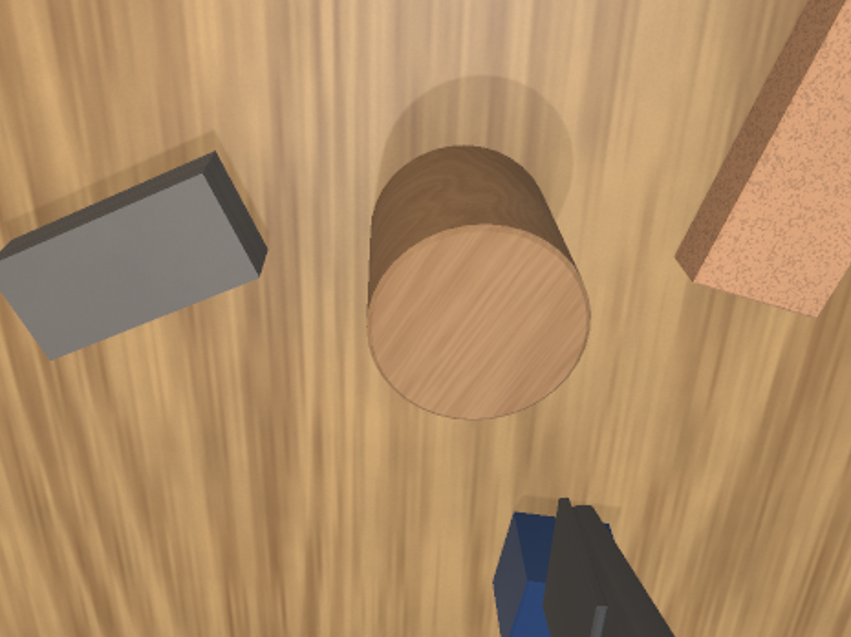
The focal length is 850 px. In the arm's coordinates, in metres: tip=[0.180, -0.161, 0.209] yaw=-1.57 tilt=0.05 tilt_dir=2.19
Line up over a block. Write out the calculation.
Block: at (130, 259)
Where the gripper would land: (335, 142)
Offset right in the picture ~ -0.058 m
Offset up in the picture ~ -0.030 m
Picture right, in the arm's axes = (cos(yaw), sin(yaw)) = (cos(-1.57), sin(-1.57)) = (0.001, -1.000)
Picture up, in the arm's axes = (-sin(yaw), cos(yaw)) = (1.000, 0.001)
Move = offset right * picture right + offset up * picture up = -0.058 * (0.001, -1.000) + (-0.030) * (1.000, 0.001) = (-0.030, 0.058) m
Goal = tip + move = (0.180, -0.161) + (-0.030, 0.058) = (0.150, -0.103) m
Length of the move = sqrt((-0.030)**2 + 0.058**2) = 0.065 m
Already lined up (within 0.02 m)? 0.065 >= 0.02, so no
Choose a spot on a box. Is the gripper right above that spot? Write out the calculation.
Box: at (824, 151)
Where the gripper would land: (335, 142)
Offset right in the picture ~ 0.133 m
Offset up in the picture ~ 0.006 m
Picture right, in the arm's axes = (cos(yaw), sin(yaw)) = (cos(-1.57), sin(-1.57)) = (0.001, -1.000)
Picture up, in the arm's axes = (-sin(yaw), cos(yaw)) = (1.000, 0.001)
Move = offset right * picture right + offset up * picture up = 0.133 * (0.001, -1.000) + 0.006 * (1.000, 0.001) = (0.006, -0.133) m
Goal = tip + move = (0.180, -0.161) + (0.006, -0.133) = (0.186, -0.294) m
Length of the move = sqrt(0.006**2 + (-0.133)**2) = 0.133 m
Lined up (within 0.02 m)? 0.133 >= 0.02, so no
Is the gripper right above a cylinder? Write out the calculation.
Cylinder: at (471, 286)
Where the gripper would land: (335, 142)
Offset right in the picture ~ 0.036 m
Offset up in the picture ~ -0.015 m
Picture right, in the arm's axes = (cos(yaw), sin(yaw)) = (cos(-1.57), sin(-1.57)) = (0.001, -1.000)
Picture up, in the arm's axes = (-sin(yaw), cos(yaw)) = (1.000, 0.001)
Move = offset right * picture right + offset up * picture up = 0.036 * (0.001, -1.000) + (-0.015) * (1.000, 0.001) = (-0.015, -0.036) m
Goal = tip + move = (0.180, -0.161) + (-0.015, -0.036) = (0.165, -0.197) m
Length of the move = sqrt((-0.015)**2 + (-0.036)**2) = 0.039 m
Lined up (within 0.02 m)? 0.039 >= 0.02, so no
